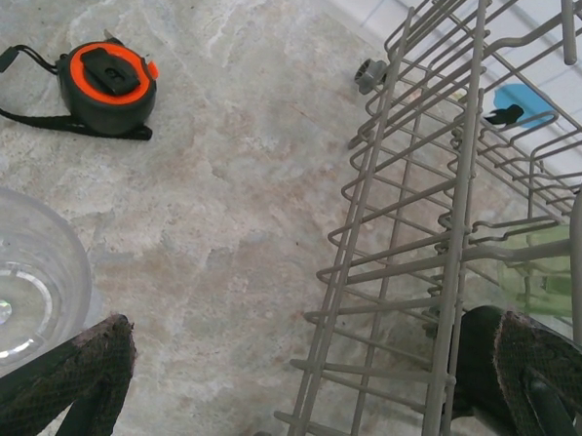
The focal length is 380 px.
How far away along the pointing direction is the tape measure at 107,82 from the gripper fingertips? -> It's 169mm.
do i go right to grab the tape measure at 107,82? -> No
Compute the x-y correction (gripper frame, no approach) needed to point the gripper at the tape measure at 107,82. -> The gripper should go 126mm left and 32mm up.
